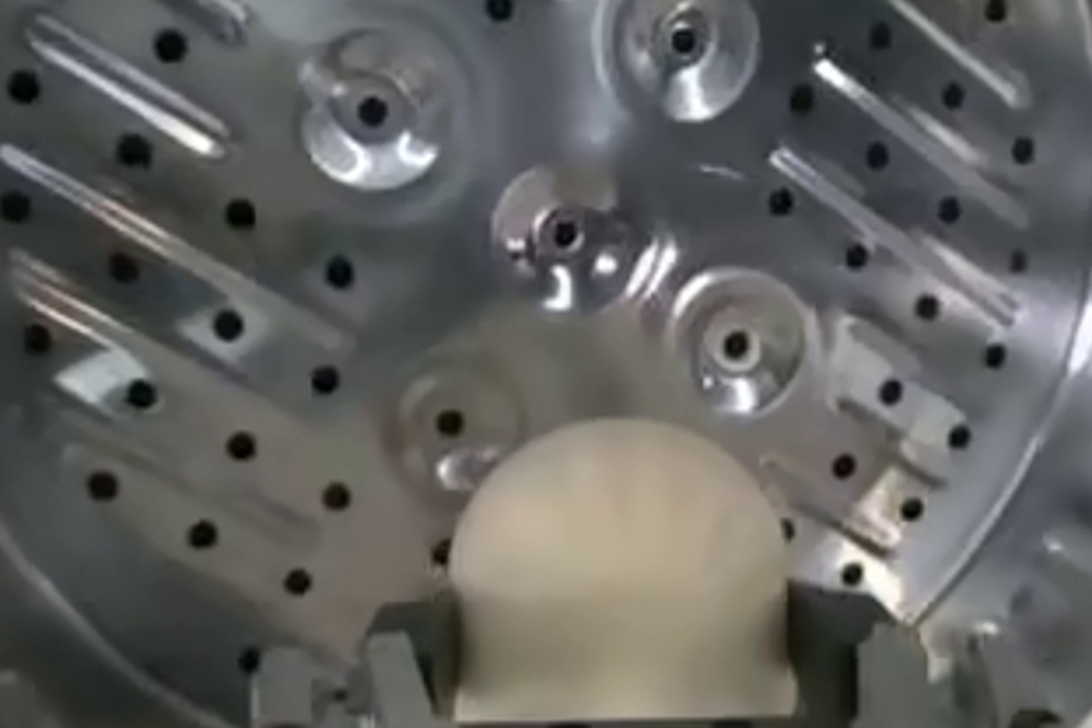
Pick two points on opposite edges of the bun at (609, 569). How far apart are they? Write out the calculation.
Physical span ≈ 6.7 cm
Edges: (449, 574), (788, 565)
Apparent span = sqrt((788 - 449)^2 + (574 - 565)^2) = 339 px
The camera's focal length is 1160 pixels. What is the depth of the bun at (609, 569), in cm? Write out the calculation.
Distance = focal length * physical span / apparent span = 1160 * 6.7 / 339 = 22.9 cm
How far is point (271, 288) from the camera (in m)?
0.25
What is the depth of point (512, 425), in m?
0.27
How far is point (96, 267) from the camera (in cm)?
24.4
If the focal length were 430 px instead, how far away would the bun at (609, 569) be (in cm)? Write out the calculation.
Distance = focal length * physical span / apparent span = 430 * 6.7 / 339 = 8.5 cm
